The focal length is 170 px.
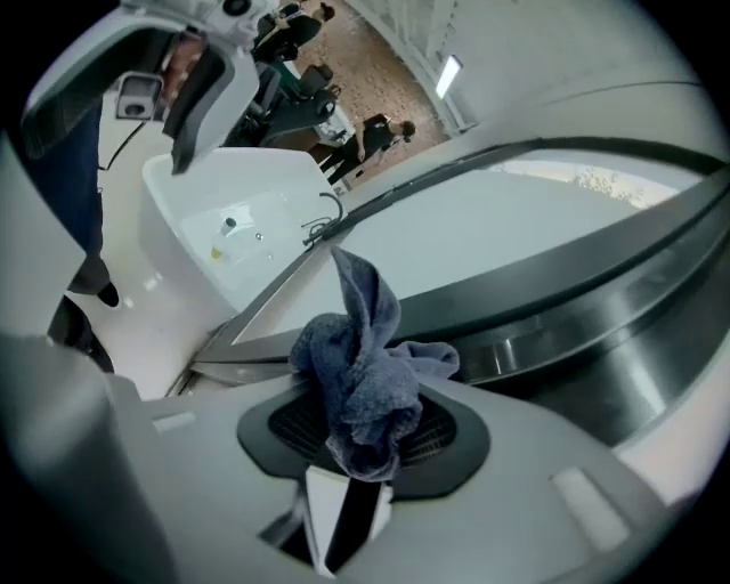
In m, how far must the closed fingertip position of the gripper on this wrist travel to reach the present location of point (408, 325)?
0.09

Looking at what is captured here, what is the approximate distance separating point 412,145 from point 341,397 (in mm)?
4230

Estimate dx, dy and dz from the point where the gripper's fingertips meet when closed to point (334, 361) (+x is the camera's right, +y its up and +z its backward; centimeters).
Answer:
(-0.9, 1.3, 1.9)

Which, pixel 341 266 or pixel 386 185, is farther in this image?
pixel 386 185

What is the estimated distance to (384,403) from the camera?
0.07 meters

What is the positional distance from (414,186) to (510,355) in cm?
177.1

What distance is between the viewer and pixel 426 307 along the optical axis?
0.588 ft

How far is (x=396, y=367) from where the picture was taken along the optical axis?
8.4 cm

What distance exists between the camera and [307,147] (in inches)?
53.13

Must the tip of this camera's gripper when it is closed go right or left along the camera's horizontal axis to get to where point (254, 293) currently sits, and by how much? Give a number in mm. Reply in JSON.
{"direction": "left", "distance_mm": 478}

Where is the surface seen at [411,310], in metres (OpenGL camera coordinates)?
(0.052, -0.026, -0.188)

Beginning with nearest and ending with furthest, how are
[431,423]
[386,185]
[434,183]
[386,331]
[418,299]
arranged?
[431,423]
[386,331]
[418,299]
[434,183]
[386,185]

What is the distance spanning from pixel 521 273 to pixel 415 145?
411.0 centimetres

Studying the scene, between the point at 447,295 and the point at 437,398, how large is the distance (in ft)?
0.42

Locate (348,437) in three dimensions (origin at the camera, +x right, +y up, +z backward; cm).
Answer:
(-1.0, -9.0, -8.4)

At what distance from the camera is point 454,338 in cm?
14.5

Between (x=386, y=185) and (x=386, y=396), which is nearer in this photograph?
(x=386, y=396)

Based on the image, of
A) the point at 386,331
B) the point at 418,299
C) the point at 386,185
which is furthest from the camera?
the point at 386,185

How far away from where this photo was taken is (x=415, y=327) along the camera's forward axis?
0.16 m

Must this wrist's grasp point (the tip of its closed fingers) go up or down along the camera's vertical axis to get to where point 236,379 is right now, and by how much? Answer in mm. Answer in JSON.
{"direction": "down", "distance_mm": 147}

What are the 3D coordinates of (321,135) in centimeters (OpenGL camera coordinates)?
(-42.6, 148.6, -133.0)

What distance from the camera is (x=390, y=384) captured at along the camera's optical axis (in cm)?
7.8

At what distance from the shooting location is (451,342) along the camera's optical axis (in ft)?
0.48

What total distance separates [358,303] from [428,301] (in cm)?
11.4

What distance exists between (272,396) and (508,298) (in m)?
0.19

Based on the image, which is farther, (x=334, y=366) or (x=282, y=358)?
(x=282, y=358)

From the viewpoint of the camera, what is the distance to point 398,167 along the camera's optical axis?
2269 millimetres
